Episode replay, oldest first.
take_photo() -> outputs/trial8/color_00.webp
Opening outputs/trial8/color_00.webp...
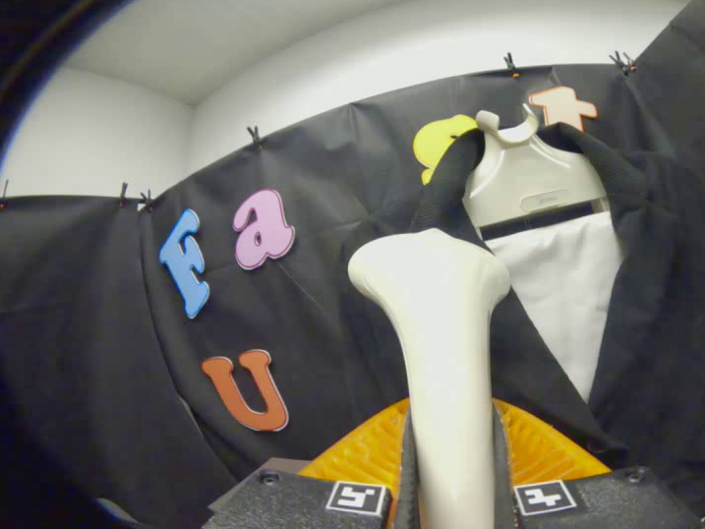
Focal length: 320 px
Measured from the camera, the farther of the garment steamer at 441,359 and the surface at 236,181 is the surface at 236,181.
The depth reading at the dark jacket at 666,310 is sixteen centimetres.
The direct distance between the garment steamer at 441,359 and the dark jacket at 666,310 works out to twenty-one centimetres.
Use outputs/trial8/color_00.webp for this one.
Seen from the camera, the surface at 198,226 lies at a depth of ninety-three centimetres.
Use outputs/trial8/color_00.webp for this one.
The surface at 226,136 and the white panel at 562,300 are one hundred seventeen centimetres apart.
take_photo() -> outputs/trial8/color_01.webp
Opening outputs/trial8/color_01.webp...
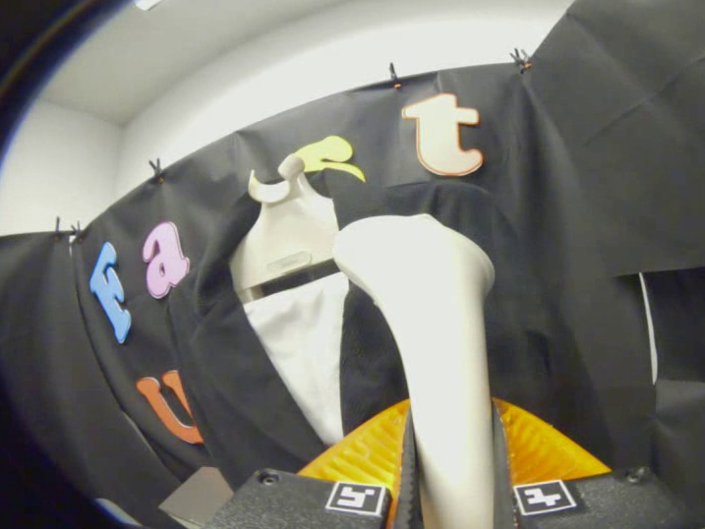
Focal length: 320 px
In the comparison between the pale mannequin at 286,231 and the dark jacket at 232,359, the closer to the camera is the dark jacket.
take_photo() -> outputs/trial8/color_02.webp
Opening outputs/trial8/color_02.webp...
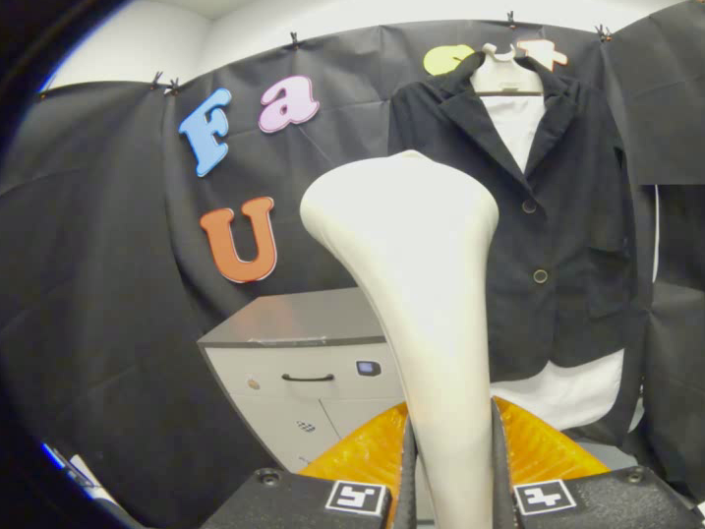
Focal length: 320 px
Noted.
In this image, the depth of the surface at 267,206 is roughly one hundred two centimetres.
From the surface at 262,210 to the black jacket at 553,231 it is eighty-eight centimetres.
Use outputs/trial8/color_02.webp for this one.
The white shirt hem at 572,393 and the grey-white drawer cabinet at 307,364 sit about fifty-one centimetres from each other.
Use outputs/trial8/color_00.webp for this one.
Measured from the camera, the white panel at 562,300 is twenty centimetres away.
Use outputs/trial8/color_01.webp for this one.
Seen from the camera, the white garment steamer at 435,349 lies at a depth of twelve centimetres.
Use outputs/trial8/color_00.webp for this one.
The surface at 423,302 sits thirteen centimetres from the camera.
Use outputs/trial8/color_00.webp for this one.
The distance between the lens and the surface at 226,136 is one hundred centimetres.
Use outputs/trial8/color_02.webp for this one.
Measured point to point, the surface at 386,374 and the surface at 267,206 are seventy-three centimetres apart.
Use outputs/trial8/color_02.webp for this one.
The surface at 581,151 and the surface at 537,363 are forty-three centimetres apart.
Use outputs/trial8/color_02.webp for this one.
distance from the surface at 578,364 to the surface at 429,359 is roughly forty-eight centimetres
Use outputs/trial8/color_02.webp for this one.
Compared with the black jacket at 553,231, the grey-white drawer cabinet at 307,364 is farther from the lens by sixteen centimetres.
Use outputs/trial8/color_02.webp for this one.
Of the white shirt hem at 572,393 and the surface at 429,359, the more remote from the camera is the white shirt hem at 572,393.
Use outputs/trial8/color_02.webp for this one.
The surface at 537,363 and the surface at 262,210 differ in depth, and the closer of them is the surface at 537,363.
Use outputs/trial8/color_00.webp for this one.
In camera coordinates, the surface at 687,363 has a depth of thirteen centimetres.
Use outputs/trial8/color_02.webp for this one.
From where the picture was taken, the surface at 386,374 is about fifty-five centimetres away.
